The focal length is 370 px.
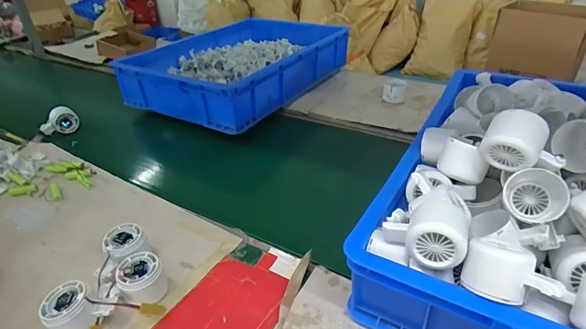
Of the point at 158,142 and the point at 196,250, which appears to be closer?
the point at 196,250

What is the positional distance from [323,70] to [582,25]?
1897 mm

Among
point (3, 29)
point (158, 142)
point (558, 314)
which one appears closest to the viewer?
point (558, 314)

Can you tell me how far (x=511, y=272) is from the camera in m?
0.340

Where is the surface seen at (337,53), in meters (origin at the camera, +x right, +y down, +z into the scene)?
(0.135, -0.339, 1.138)

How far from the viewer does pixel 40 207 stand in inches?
27.29

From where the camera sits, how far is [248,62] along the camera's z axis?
1.004 m

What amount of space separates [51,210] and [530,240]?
2.413ft

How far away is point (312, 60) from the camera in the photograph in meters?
1.025

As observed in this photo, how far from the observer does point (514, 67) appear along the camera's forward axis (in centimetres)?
238.9

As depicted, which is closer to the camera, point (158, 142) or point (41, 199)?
point (41, 199)

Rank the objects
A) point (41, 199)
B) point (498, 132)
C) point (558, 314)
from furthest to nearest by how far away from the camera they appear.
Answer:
point (41, 199) > point (498, 132) > point (558, 314)

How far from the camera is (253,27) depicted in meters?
1.310

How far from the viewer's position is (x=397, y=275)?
1.285 feet

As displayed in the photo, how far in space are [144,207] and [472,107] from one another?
1.922 feet

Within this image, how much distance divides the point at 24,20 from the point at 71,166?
903mm

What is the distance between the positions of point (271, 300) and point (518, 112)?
371 millimetres

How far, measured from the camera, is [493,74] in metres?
0.724

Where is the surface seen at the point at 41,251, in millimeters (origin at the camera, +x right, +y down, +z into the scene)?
(-383, 133, 570)

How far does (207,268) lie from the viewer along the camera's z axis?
548 mm

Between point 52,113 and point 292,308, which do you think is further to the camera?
point 52,113

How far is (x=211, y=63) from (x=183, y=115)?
25.3cm

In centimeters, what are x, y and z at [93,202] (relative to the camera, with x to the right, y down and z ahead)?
(-36.5, 6.9, 68.4)
